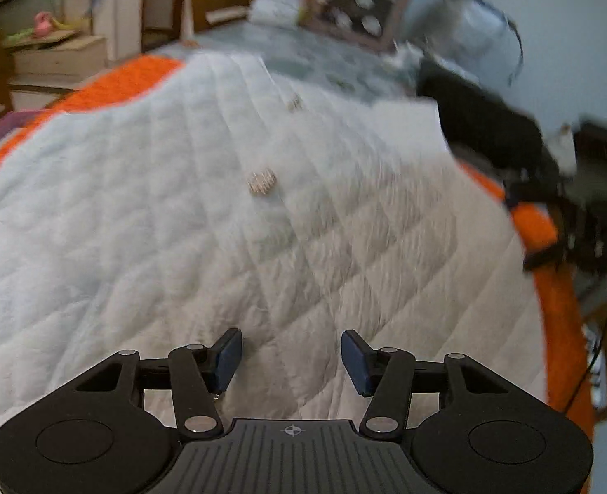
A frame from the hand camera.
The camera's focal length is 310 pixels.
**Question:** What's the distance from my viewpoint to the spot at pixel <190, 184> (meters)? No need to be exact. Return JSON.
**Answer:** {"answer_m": 0.23}

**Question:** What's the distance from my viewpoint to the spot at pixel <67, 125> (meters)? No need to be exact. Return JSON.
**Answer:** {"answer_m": 0.22}

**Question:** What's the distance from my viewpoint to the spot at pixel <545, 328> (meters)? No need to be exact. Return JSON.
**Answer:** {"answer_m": 0.21}

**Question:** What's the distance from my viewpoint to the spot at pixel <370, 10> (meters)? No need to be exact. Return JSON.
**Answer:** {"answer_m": 0.68}

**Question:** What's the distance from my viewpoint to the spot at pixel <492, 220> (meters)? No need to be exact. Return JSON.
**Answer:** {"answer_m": 0.28}

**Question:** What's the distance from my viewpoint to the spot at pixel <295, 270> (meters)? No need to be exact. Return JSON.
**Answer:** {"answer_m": 0.20}

